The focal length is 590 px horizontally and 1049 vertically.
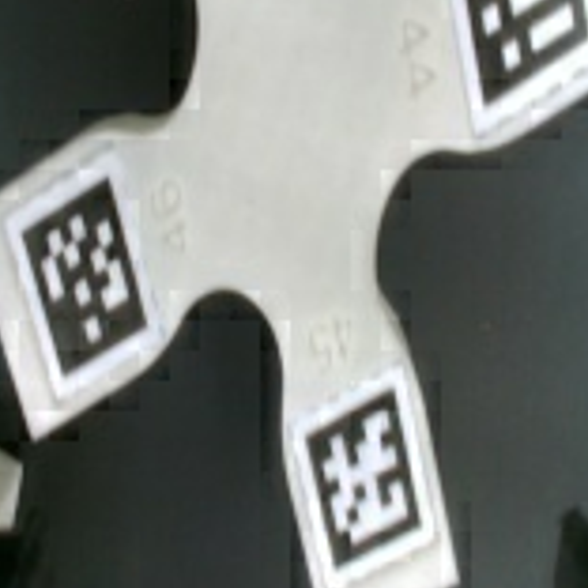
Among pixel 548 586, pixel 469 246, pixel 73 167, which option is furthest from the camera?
pixel 548 586

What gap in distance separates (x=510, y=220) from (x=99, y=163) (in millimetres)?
105

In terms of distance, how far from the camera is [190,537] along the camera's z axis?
7.05 inches

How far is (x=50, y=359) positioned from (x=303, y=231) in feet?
0.187

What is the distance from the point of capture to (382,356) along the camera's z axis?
0.412 ft

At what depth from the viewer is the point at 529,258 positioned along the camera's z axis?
16.2 cm

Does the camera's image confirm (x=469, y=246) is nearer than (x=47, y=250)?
No

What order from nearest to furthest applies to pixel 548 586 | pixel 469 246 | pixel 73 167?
pixel 73 167, pixel 469 246, pixel 548 586

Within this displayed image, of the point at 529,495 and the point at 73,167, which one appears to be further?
the point at 529,495

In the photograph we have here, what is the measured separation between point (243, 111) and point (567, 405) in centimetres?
10.9

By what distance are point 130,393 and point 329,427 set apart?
0.069 meters

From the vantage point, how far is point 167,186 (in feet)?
0.389

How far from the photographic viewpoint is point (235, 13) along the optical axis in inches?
4.41

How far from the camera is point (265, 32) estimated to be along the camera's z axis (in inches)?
4.44

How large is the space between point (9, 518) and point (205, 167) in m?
0.100

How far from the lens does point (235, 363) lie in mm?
168

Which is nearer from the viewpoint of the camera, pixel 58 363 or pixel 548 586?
pixel 58 363

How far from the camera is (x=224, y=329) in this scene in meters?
0.166

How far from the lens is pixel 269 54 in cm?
11.4

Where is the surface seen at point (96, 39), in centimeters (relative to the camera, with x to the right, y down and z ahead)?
(-5.1, -3.7, 15.0)

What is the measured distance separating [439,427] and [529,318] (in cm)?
3.0

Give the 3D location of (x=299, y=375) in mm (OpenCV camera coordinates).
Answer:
(1, 10, 126)

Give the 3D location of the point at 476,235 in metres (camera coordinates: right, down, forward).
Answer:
(0.049, -0.009, 0.161)
